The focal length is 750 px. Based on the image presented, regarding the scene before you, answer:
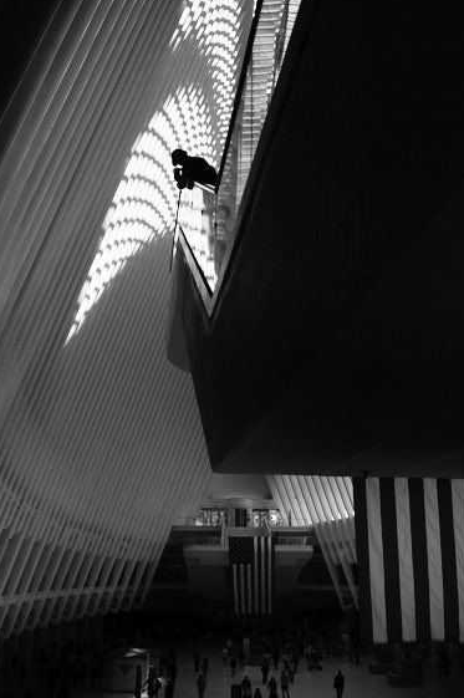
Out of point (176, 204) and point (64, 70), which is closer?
point (64, 70)

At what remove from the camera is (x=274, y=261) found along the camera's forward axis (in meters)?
6.10

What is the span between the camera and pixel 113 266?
66.9 ft

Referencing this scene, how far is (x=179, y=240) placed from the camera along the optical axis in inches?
674

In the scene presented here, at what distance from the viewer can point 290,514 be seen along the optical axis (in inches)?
1840

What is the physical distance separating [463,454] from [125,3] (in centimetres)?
788

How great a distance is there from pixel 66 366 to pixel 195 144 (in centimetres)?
1103

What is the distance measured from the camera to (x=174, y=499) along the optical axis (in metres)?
36.1

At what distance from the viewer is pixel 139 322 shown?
2428 cm

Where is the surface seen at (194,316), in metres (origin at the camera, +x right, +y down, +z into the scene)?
(-0.68, -0.59, 13.80)

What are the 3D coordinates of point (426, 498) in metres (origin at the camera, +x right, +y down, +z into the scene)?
(3.24, 2.49, 12.22)

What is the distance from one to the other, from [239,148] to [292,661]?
24.2 m

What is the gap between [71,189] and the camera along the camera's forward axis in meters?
12.8

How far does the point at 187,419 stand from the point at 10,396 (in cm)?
1880

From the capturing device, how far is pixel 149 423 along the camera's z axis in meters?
29.5

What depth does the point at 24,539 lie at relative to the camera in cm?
2010

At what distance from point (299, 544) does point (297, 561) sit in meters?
1.24

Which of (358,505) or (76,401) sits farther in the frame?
(76,401)

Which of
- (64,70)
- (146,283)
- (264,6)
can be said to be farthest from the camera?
(146,283)

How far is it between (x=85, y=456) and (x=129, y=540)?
388 inches

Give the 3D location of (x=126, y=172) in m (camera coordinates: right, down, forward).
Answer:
(-2.39, -3.99, 17.21)

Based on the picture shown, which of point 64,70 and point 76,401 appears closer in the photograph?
point 64,70

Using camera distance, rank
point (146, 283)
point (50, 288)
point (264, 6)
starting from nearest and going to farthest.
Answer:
point (264, 6) < point (50, 288) < point (146, 283)
